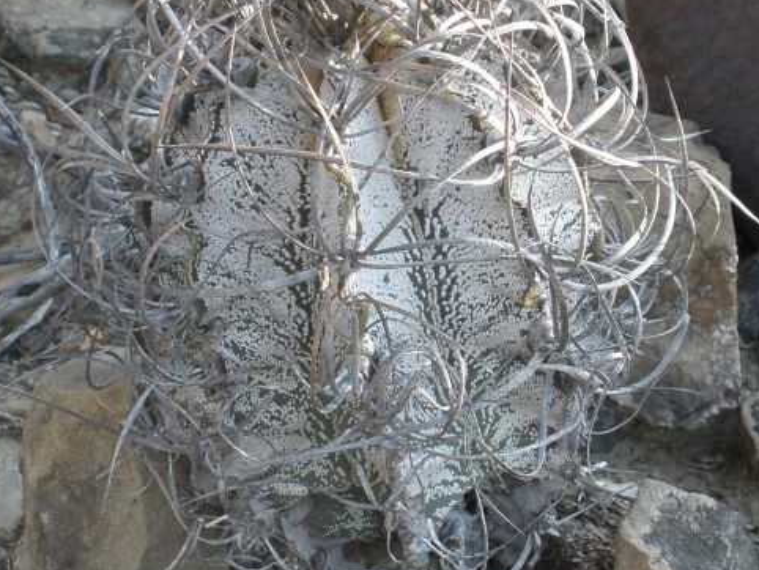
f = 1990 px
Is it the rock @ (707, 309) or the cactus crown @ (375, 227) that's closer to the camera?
the cactus crown
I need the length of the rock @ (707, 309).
around 4.3 inches
